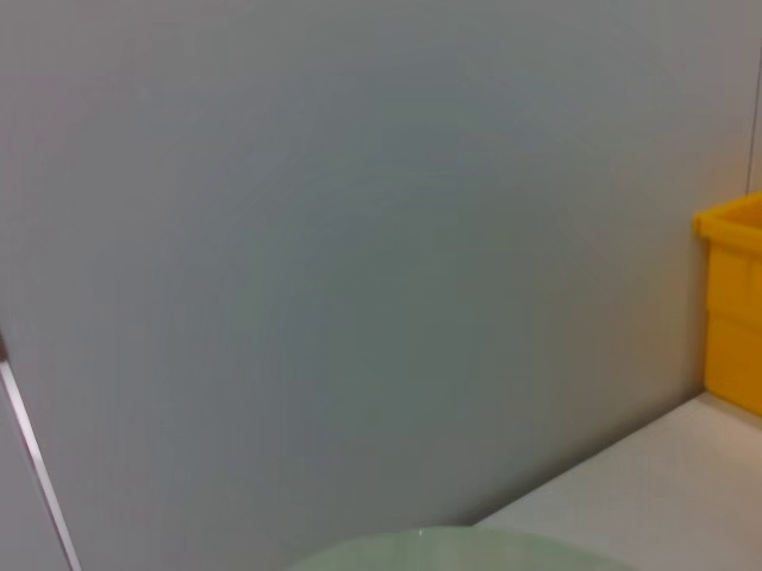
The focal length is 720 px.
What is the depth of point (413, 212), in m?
0.30
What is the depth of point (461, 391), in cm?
34.2
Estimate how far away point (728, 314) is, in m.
0.41
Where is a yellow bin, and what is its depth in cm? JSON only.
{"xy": [731, 226], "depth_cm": 38.5}
